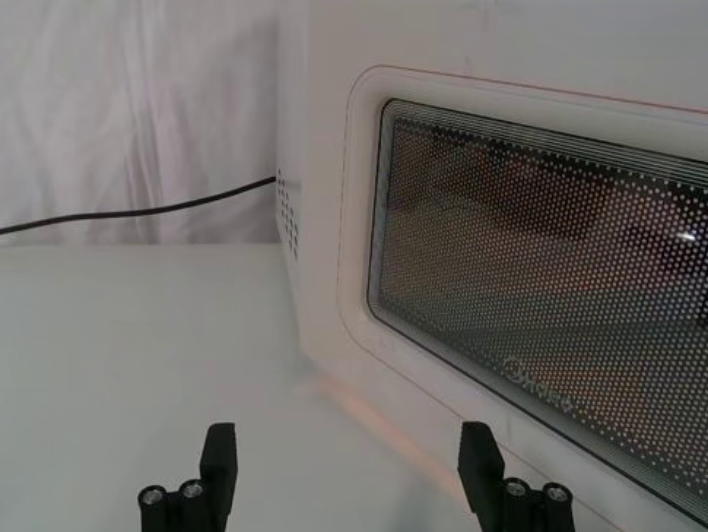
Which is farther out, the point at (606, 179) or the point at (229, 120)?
The point at (229, 120), it's more distant.
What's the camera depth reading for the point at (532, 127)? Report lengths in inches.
The point at (532, 127) sits about 9.0 inches away.
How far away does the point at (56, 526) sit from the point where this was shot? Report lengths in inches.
Depth: 11.3 inches.
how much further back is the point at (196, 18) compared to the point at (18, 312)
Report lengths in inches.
The point at (196, 18) sits 4.6 inches further back.
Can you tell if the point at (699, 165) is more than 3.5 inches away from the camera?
Yes.
